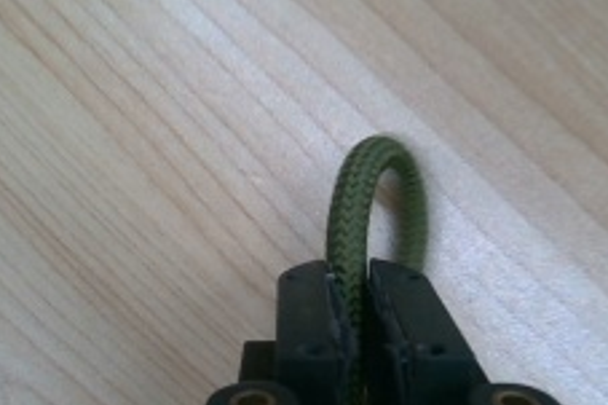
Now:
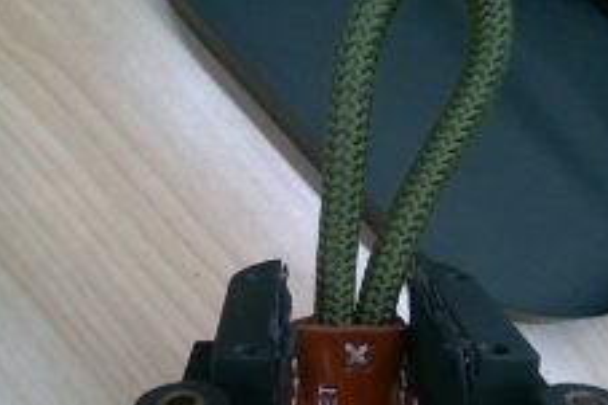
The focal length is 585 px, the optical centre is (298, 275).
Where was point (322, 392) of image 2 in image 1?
moved
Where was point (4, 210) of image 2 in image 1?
out of view
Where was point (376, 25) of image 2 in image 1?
moved
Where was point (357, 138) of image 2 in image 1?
moved
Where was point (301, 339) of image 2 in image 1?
on the gripper
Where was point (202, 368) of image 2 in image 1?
on the gripper
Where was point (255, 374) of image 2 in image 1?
on the gripper
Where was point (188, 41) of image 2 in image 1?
out of view
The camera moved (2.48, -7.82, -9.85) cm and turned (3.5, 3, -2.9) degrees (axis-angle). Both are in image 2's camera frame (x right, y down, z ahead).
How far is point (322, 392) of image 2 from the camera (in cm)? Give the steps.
Match in image 1: it moved, so can't triangulate
Estimated depth: about 9.4 cm
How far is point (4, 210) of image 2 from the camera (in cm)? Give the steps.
Match in image 1: out of view, so can't triangulate
Estimated depth: about 25.1 cm
